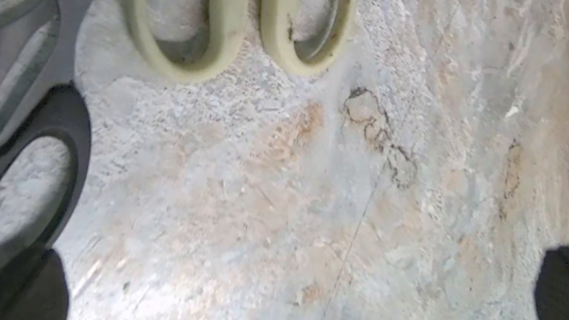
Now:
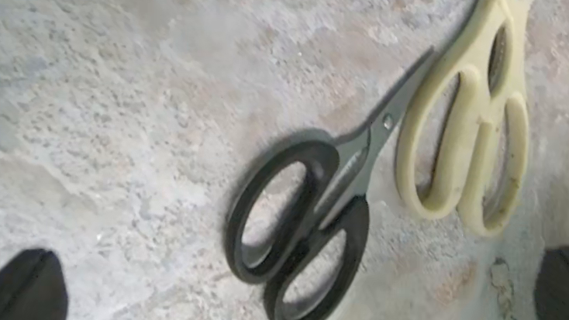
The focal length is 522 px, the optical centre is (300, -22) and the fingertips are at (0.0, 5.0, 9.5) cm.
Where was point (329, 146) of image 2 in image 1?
out of view
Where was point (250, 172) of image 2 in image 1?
out of view
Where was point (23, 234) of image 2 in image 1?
out of view
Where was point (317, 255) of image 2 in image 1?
[7, 180]
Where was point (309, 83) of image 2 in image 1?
out of view
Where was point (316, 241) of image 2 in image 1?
out of view
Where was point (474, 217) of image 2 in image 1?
[284, 56]
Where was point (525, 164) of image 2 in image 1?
out of view
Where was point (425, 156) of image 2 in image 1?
[188, 1]
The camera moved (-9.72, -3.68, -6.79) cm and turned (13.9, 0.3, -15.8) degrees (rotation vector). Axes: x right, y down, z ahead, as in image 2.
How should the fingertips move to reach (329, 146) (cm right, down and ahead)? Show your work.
Same point in image 1: out of view, so can't triangulate
Depth ≈ 19.2 cm
Right of the camera ≈ 1.1 cm
Down from the camera ≈ 5.8 cm
From the fingertips = (right, down, depth) - fingertips = (1.1, 5.8, 19.2) - (0.0, 5.0, 9.5) = (1.1, 0.8, 9.7) cm
If I closed now, would that point be between the fingertips? no
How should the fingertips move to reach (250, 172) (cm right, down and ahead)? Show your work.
Same point in image 1: out of view, so can't triangulate
Depth ≈ 17.7 cm
Right of the camera ≈ -1.7 cm
Down from the camera ≈ 6.2 cm
From the fingertips = (right, down, depth) - fingertips = (-1.7, 6.2, 17.7) - (0.0, 5.0, 9.5) = (-1.7, 1.2, 8.2) cm
If I closed now, would that point be between the fingertips? no
